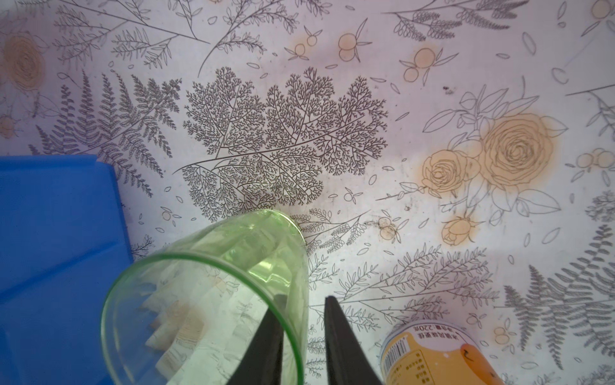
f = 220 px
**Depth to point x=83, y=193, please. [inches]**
6.0 inches

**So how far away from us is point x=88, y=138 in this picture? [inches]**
7.0 inches

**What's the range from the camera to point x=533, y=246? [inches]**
5.6 inches

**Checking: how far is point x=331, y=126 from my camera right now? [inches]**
5.8 inches

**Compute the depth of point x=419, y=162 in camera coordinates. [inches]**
5.6 inches

